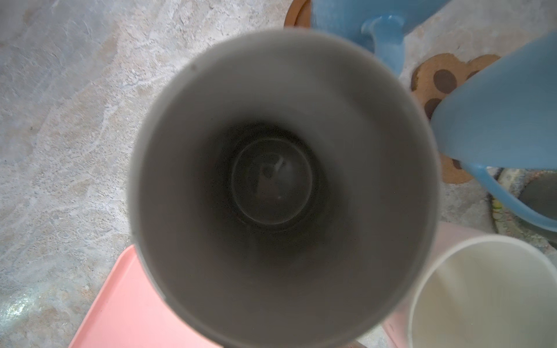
From the camera's point of view, how much farther is pixel (456,114) than pixel (272,306)?
9.0 cm

Relative to the camera, is pixel (498,324) farther off than pixel (437,84)?
no

Given 20 cm, is pixel (355,23) nearer the camera than that?
yes

Is pixel (492,107) located more distant from the camera compared to pixel (134,263)?
no

Determine the distance from pixel (456,114) to pixel (492,107).
2.9 cm

